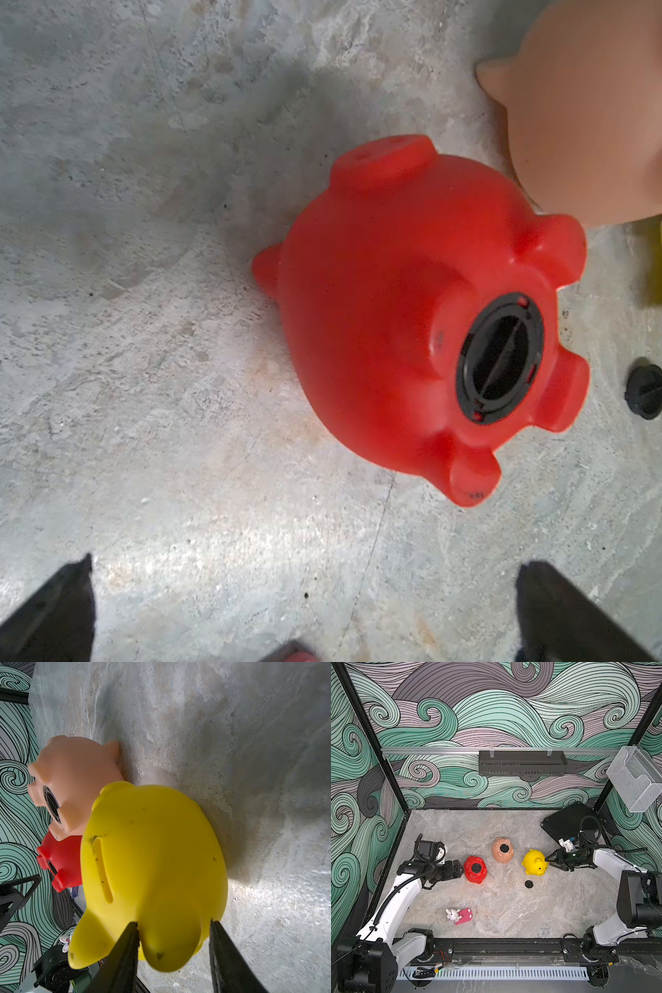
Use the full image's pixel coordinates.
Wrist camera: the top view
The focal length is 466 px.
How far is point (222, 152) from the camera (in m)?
0.210
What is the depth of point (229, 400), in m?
0.213
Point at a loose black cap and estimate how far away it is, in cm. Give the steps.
Position in the image: (645, 389)
Edges: (638, 415), (653, 363)
Size in pixels = sqrt((653 - 638)**2 + (415 - 363)**2) = 54 px
Real size ~ 3.7 cm
Distance = focal length * real size / size in pixels = 466 * 3.7 / 54 = 31.9 cm
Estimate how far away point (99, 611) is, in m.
0.193
